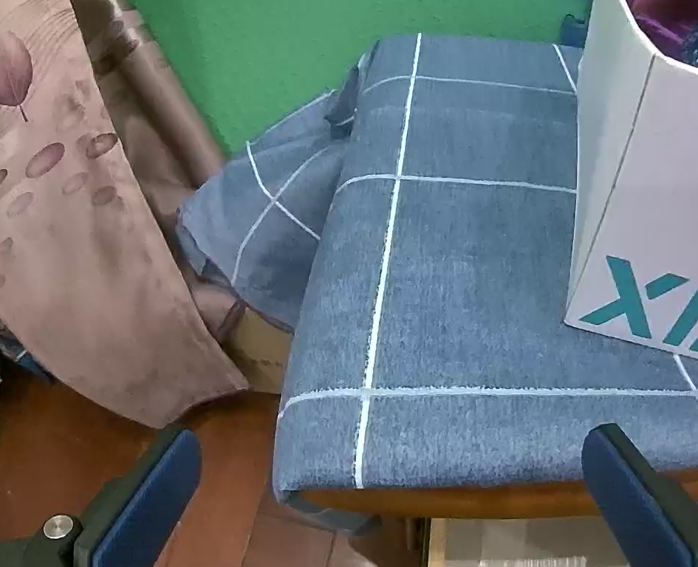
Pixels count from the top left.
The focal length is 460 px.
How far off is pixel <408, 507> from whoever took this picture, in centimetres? 14.4 cm
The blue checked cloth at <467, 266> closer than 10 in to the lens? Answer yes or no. Yes
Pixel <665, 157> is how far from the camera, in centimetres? 9.8 cm
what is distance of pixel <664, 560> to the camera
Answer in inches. 2.2 in
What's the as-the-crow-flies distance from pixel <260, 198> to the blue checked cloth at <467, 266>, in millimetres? 296 mm
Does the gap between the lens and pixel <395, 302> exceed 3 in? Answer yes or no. Yes
